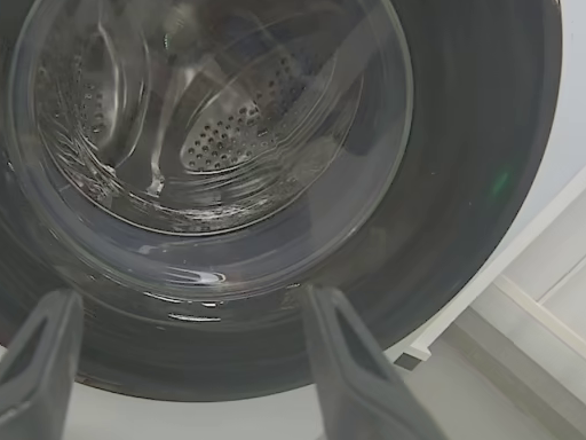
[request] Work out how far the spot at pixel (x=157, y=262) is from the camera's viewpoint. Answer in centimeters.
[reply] 51.2 cm.
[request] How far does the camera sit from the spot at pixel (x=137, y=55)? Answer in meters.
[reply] 0.430 m.
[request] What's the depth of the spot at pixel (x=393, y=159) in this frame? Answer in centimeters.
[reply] 46.6 cm.
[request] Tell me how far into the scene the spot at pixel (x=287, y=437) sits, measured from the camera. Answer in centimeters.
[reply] 63.8 cm.
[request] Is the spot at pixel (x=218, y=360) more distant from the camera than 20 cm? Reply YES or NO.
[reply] YES.
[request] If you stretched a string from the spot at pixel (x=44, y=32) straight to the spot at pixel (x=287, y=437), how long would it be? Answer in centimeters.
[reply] 48.9 cm.
